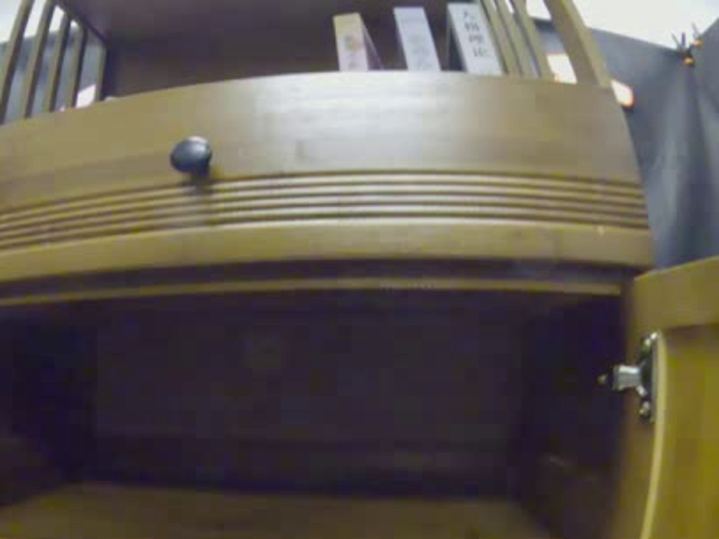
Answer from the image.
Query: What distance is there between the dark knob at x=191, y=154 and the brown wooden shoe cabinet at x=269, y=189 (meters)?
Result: 0.057
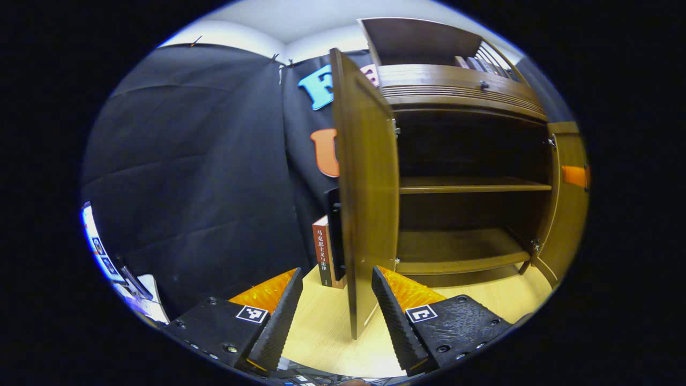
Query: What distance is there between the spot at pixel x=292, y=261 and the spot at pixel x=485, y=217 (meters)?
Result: 0.981
